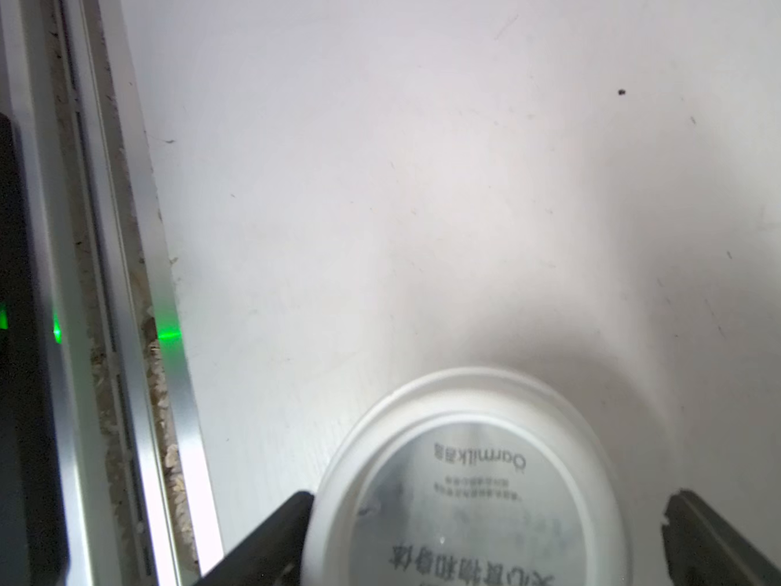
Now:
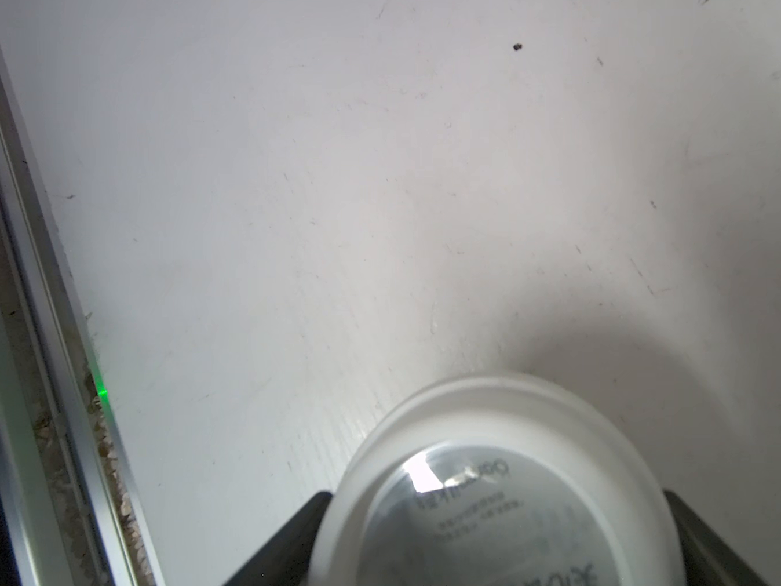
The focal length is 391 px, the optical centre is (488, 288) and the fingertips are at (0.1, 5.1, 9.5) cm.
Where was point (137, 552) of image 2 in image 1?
[176, 507]
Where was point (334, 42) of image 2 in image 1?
[451, 51]
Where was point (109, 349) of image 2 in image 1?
[191, 296]
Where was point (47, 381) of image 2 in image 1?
[106, 318]
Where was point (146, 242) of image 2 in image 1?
[242, 200]
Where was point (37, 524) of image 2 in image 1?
[84, 461]
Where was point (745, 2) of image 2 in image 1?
out of view
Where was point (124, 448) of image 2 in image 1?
[194, 397]
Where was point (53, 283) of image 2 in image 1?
[125, 221]
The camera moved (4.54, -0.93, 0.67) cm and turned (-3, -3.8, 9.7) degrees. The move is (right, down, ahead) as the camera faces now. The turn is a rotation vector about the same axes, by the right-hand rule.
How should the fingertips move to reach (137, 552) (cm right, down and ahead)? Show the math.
Same point in image 1: (176, 507)
Lens distortion: small
Without the rotation = (176, 507) rotated by (3, 3.8, -9.7) degrees = (260, 515)
Disparity in x = 260 - 137 = 123 px
Pixels from centre = 260 - 488 = -228 px
Depth = (focal length * move right - pixels from centre * move ahead) / disparity = (391 * 4.54 - (-228) * 0.67) / 123 = (1775.14 - (-152.76)) / 123 = 1927.9 / 123 = 15.7 cm
Right of the camera ≈ -14.2 cm
Down from the camera ≈ 9.9 cm
Offset = (right, down, depth) - fingertips = (-14.2, 9.9, 15.7) - (0.1, 5.1, 9.5) = (-14.3, 4.8, 6.2) cm
Between the fingers? no
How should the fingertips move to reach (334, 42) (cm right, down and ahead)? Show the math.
Same point in image 1: (451, 51)
Lens distortion: small
Without the rotation = (451, 51) rotated by (3, 3.8, -9.7) degrees = (434, 32)
Disparity in x = 434 - 334 = 100 px
Pixels from centre = 434 - 488 = -54 px
Depth = (focal length * move right - pixels from centre * move ahead) / disparity = (391 * 4.54 - (-54) * 0.67) / 100 = (1775.14 - (-36.18)) / 100 = 1811.32 / 100 = 18.1 cm
Right of the camera ≈ -7.2 cm
Down from the camera ≈ -10.6 cm
Offset = (right, down, depth) - fingertips = (-7.2, -10.6, 18.1) - (0.1, 5.1, 9.5) = (-7.3, -15.7, 8.6) cm
Between the fingers? no
